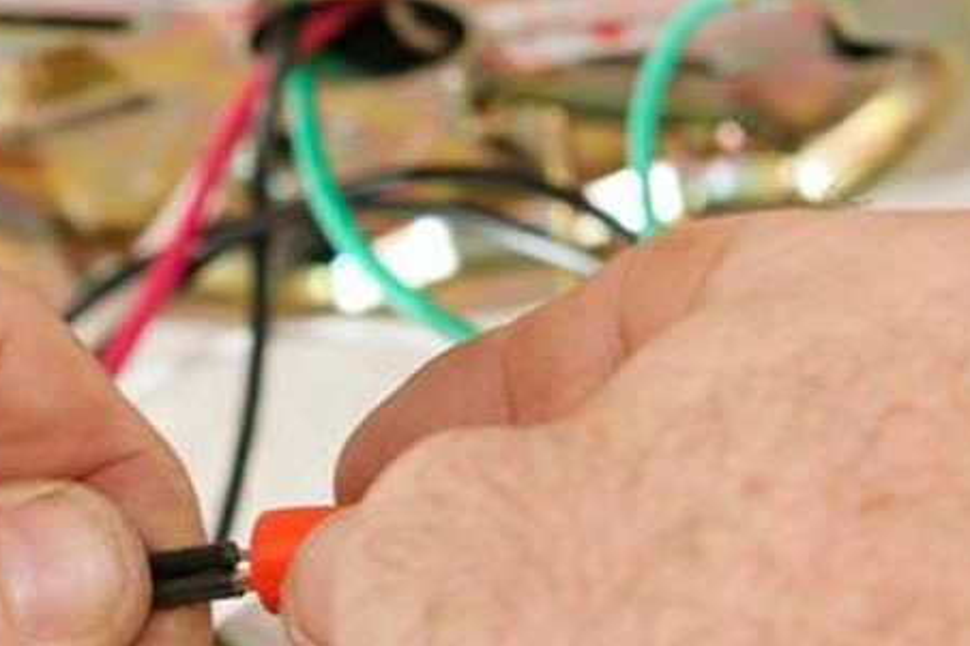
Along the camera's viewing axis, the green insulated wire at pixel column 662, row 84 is 20 inches out.
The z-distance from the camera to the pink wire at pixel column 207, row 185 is 21 inches.
